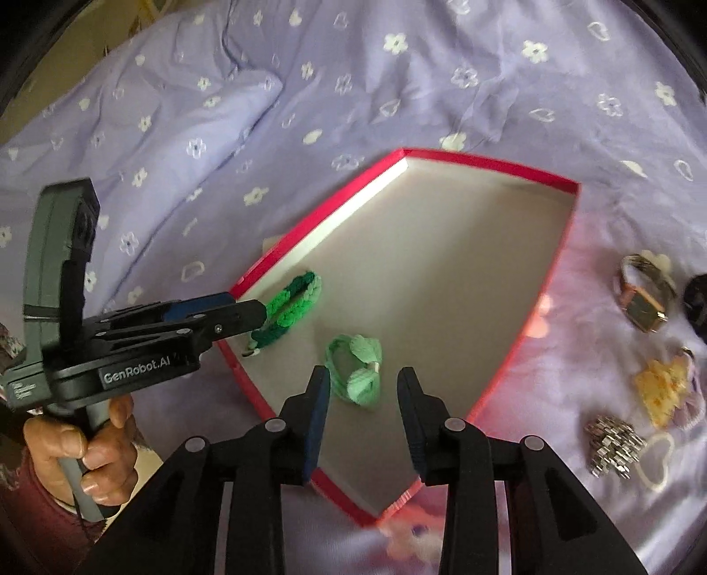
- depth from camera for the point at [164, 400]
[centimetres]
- 19.0 centimetres
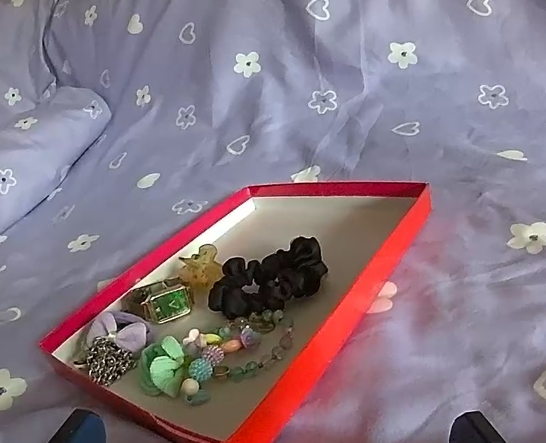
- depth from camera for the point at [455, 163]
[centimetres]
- 40.8 centimetres
